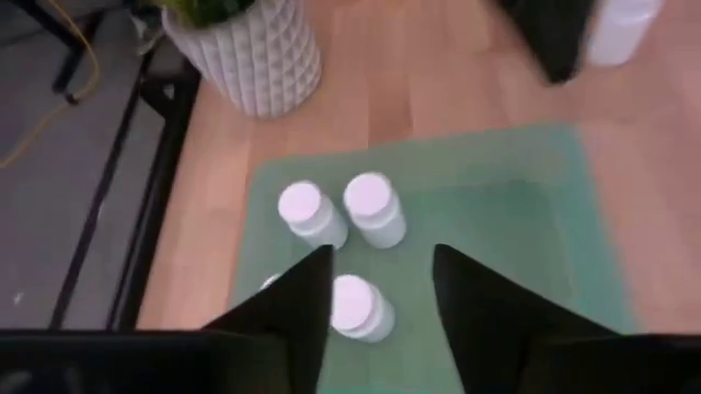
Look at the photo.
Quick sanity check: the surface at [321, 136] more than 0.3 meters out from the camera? yes
